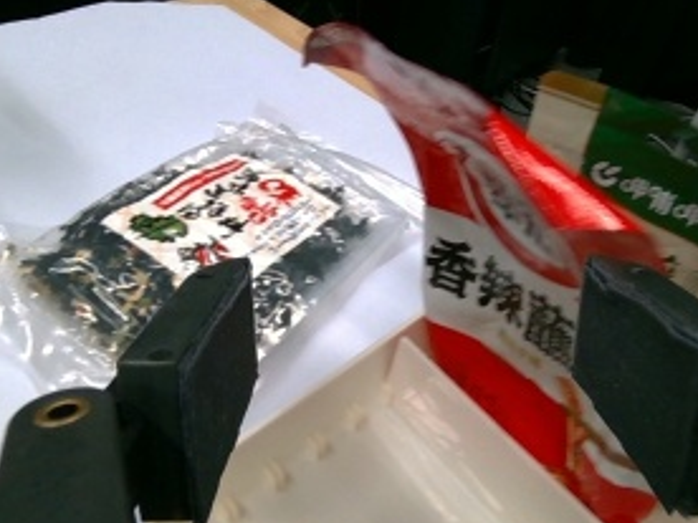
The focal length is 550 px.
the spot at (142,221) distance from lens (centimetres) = 34.6
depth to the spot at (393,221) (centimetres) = 39.4
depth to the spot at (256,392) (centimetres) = 30.5
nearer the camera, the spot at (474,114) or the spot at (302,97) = spot at (474,114)
